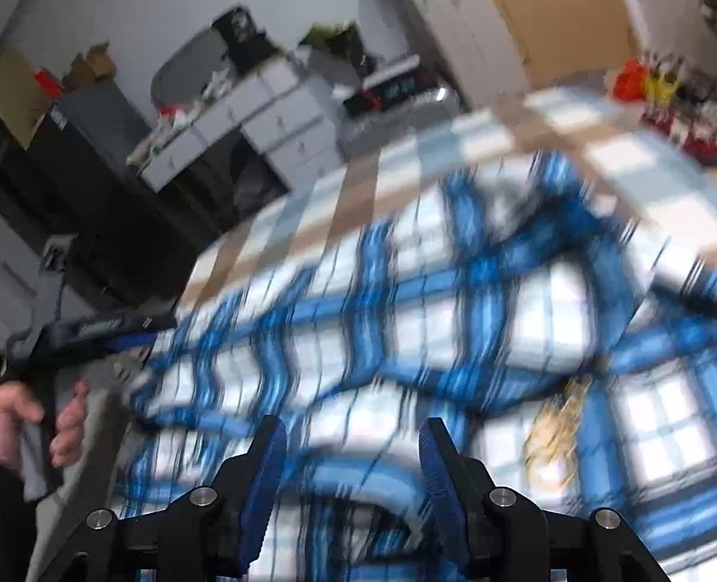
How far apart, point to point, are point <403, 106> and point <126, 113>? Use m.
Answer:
1.56 metres.
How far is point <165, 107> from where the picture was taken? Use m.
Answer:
1.60 metres.
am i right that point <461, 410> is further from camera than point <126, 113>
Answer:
No.
